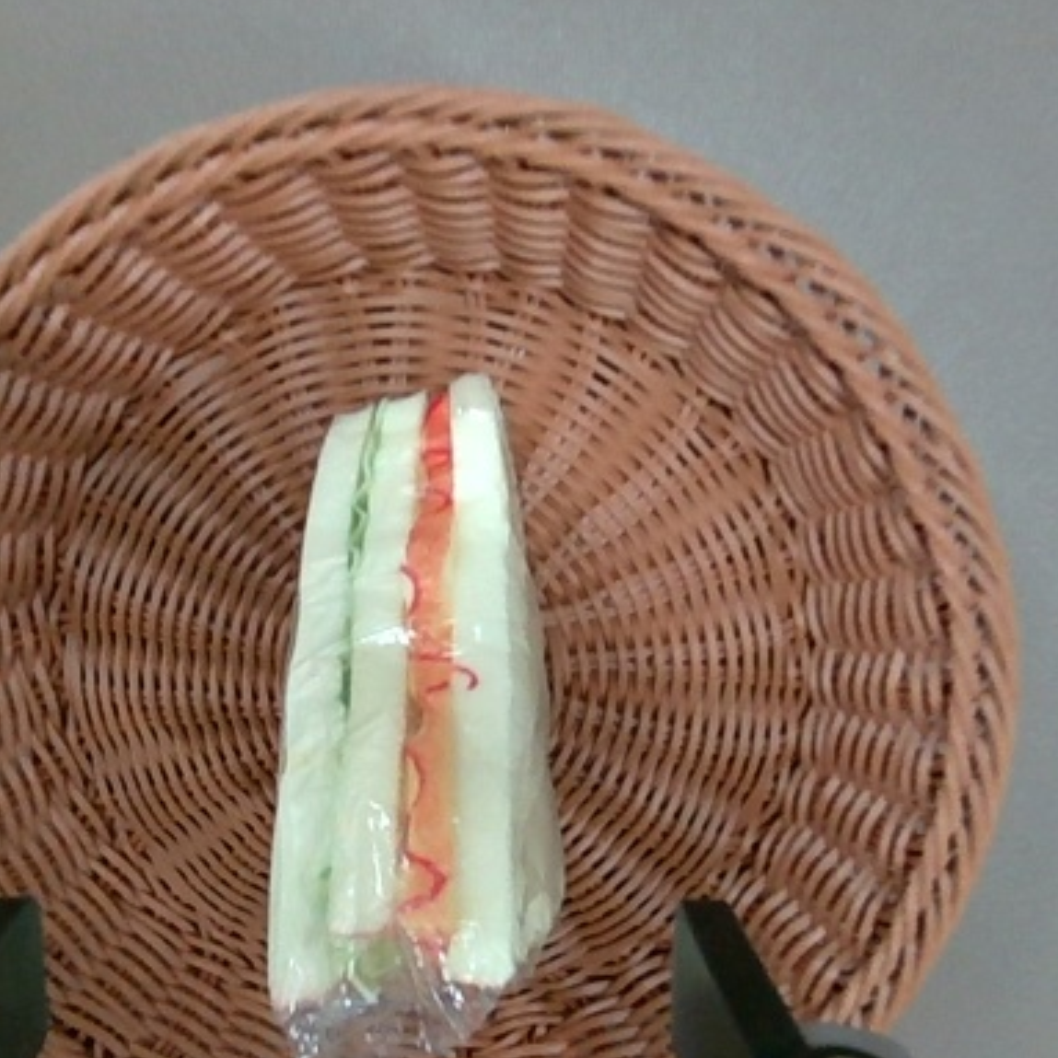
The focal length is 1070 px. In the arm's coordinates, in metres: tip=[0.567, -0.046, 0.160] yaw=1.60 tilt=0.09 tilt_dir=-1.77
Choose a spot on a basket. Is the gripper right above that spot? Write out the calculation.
Basket: pixel (111, 448)
Where the gripper would land: (403, 808)
Error right in the picture ≈ -0.096 m
Error up in the picture ≈ 0.067 m
Picture right, in the arm's axes = (cos(yaw), sin(yaw)) = (cos(1.60), sin(1.60)) = (-0.029, 1.000)
Picture up, in the arm's axes = (-sin(yaw), cos(yaw)) = (-1.000, -0.029)
Move = error right * picture right + error up * picture up = -0.096 * (-0.029, 1.000) + 0.067 * (-1.000, -0.029) = (-0.064, -0.098) m
New position = tip + move = (0.567, -0.046) + (-0.064, -0.098) = (0.503, -0.144) m
Length of the move = sqrt((-0.064)^2 + (-0.098)^2) = 0.117 m
Lined up (within 0.02 m)? 0.117 >= 0.02, so no
